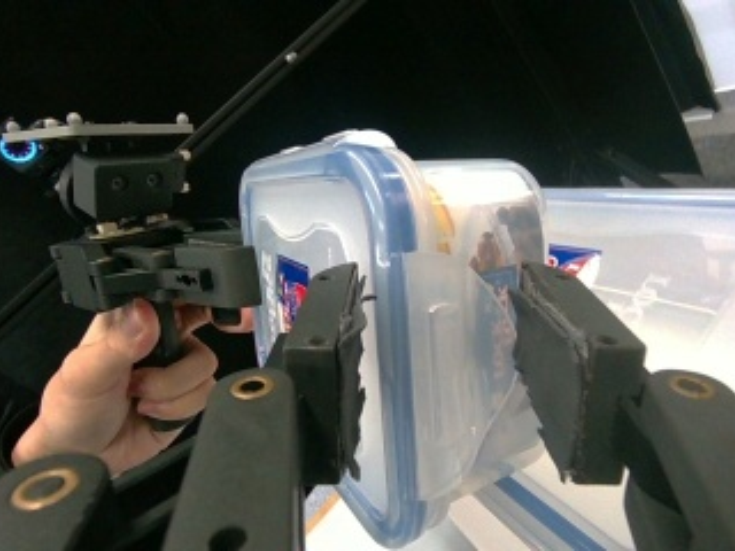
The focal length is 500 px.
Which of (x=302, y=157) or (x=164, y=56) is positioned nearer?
(x=302, y=157)

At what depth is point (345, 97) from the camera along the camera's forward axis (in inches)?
43.94

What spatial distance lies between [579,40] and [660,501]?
1.104 metres

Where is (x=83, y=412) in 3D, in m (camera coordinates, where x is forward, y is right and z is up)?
(0.252, -0.139, -0.067)

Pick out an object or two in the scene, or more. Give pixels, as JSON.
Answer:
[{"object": "larger lidded container", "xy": [715, 265]}]

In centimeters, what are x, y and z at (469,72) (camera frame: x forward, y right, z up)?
(113.3, 23.6, 46.7)

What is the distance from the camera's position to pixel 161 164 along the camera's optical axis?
0.254 meters

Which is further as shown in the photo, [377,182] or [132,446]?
[132,446]

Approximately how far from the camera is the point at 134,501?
0.064 m

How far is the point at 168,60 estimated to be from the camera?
41.95 inches

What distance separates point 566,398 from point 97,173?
224mm

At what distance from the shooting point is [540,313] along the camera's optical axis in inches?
3.47

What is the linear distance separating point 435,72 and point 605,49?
0.368 m

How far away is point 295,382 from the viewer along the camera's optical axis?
0.073 meters

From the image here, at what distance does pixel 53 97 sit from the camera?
1.009 metres

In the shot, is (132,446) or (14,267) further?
(14,267)

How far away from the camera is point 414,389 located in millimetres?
101

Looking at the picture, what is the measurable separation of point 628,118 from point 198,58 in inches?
36.22
